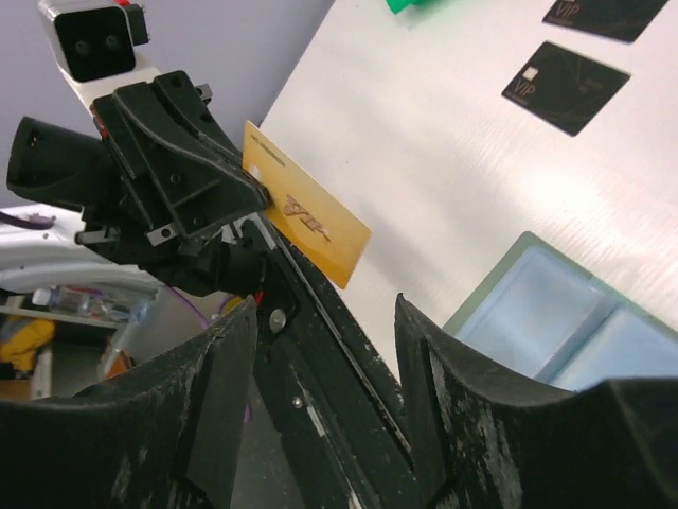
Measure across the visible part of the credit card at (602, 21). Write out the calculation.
True span ≈ 8.0 cm
Opposite edges: (545, 21), (650, 21)
Span in the image = 650 − 545 = 105 px
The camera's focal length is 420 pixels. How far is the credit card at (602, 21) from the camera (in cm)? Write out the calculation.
Depth = focal length × true span ÷ span in the image = 420 × 8.0 ÷ 105 = 32.0 cm
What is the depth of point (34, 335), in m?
2.239
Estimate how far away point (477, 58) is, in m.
0.393
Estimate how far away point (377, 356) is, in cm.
39.0
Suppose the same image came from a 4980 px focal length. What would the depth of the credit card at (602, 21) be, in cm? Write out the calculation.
Depth = focal length × true span ÷ span in the image = 4980 × 8.0 ÷ 105 = 379.4 cm
